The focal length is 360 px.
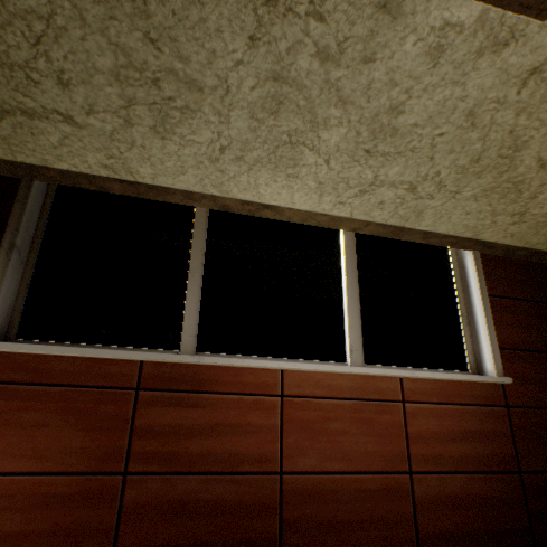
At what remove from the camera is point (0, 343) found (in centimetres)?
210

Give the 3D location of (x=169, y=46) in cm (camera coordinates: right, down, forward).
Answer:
(-49, -105, 167)

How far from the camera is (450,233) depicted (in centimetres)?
329

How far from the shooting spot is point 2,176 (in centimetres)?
257

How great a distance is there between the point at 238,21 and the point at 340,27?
443 millimetres

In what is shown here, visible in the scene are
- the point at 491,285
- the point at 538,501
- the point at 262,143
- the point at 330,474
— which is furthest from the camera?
the point at 491,285

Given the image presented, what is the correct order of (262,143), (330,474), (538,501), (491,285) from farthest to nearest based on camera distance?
(491,285)
(538,501)
(330,474)
(262,143)

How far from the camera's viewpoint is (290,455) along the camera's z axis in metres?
2.45

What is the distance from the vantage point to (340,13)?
155 centimetres

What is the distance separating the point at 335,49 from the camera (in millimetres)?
1693

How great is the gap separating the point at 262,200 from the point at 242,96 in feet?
3.22

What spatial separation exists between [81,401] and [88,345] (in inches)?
16.3

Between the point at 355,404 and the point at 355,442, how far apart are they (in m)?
0.27

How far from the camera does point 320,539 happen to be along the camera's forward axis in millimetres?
2315

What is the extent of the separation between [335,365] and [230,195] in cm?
161

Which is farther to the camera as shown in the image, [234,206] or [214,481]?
[234,206]

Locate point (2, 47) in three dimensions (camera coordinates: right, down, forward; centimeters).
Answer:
(-128, -107, 168)

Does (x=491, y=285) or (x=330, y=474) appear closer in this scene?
(x=330, y=474)

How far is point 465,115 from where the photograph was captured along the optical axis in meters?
2.05

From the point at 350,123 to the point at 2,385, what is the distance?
8.56ft

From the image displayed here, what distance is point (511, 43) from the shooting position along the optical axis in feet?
5.47

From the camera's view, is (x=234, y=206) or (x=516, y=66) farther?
(x=234, y=206)

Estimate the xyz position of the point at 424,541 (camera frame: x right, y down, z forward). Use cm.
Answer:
(105, 189, 250)
